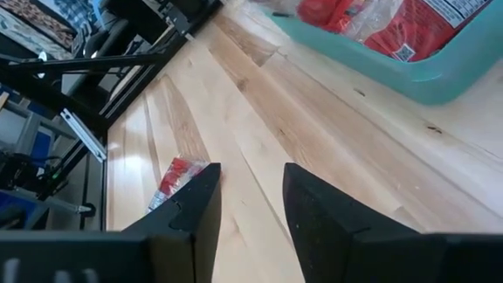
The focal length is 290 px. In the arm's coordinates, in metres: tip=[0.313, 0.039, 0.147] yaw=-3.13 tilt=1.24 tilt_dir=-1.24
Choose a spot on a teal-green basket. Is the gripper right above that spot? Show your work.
Teal-green basket: at (431, 80)
Spot straight below the gripper: (393, 269)
Error right in the image ≈ 0.077 m
Error up in the image ≈ 0.095 m
Image right, in the arm's axes = (cos(yaw), sin(yaw)) = (cos(-3.13), sin(-3.13)) = (-1.000, -0.012)
Image up, in the arm's axes = (-sin(yaw), cos(yaw)) = (0.012, -1.000)
Move = error right × image right + error up × image up = 0.077 × (-1.000, -0.012) + 0.095 × (0.012, -1.000) = (-0.076, -0.096) m
Target = tip + move = (0.313, 0.039) + (-0.076, -0.096) = (0.237, -0.057) m
Length of the move = √((-0.076)² + (-0.096)²) = 0.122 m
Lined up (within 0.02 m)? 0.122 ≥ 0.02, so no
